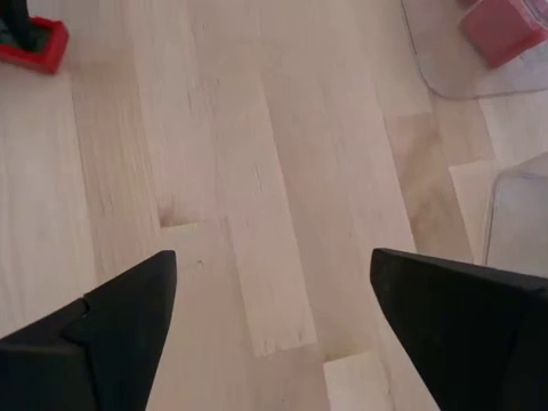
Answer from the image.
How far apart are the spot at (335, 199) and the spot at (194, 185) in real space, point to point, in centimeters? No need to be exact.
About 11 cm apart.
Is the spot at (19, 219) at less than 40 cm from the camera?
Yes
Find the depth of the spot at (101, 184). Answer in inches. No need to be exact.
Estimated at 10 in.
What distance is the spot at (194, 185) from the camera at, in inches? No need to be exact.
The camera is 10 in from the spot at (194, 185).
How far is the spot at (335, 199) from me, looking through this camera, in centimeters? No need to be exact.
The camera is 29 cm from the spot at (335, 199).
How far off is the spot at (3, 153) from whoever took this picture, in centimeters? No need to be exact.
Depth: 24 cm.
